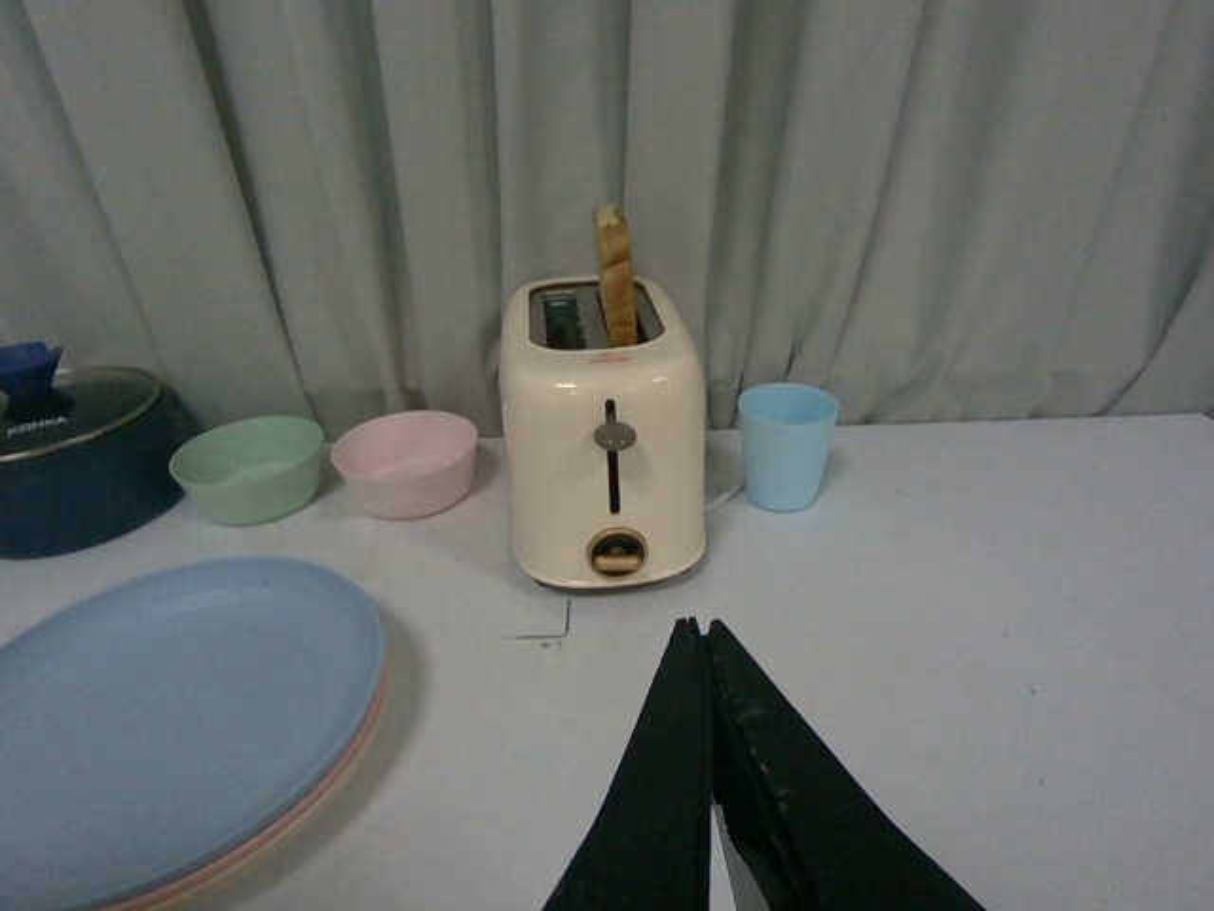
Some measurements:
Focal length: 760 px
Q1. If you swept your gaze across the photo from one side edge to the other, which edge, left or right, should you start from to reach the light blue round matte plate located at (183, 703) as late as possible?
A1. right

Q2. If you stood in front of the camera facing into its lens, which hand would be on the side of the light blue round matte plate located at (183, 703): left or right?
A2. right

Q3. If I flick the pot located at (90, 441) sideways toward whichever left-or-right border of the image is farthest, does it go left or right?
A3. right

